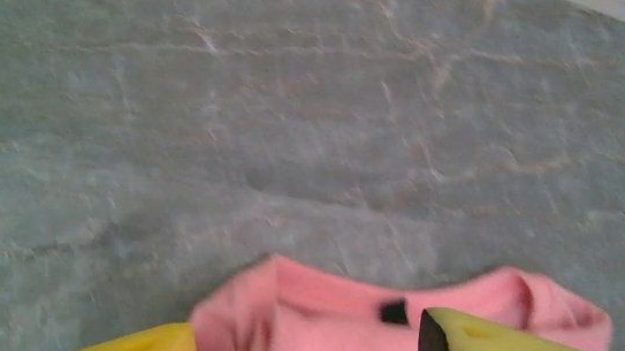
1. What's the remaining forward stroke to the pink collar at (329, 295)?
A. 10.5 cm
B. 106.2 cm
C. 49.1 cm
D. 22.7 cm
A
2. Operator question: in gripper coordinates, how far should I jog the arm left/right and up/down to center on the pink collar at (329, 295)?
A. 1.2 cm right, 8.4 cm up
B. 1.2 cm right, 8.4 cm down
B
